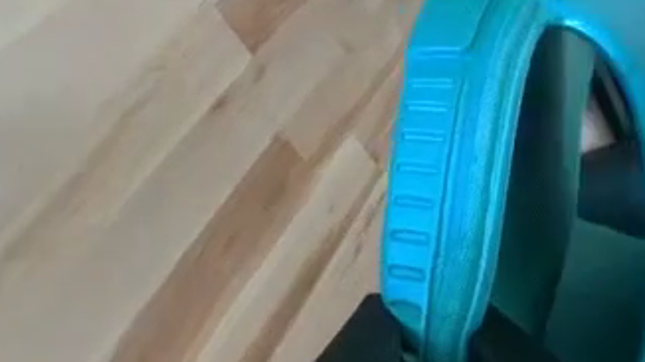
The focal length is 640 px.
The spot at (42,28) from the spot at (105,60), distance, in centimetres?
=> 3.3 centimetres
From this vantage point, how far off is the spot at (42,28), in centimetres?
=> 32.8 centimetres
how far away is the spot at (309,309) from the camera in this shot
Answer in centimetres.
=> 42.6 centimetres
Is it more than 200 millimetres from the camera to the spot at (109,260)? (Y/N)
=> Y
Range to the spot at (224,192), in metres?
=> 0.390 metres
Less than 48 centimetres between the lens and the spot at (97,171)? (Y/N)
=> Y
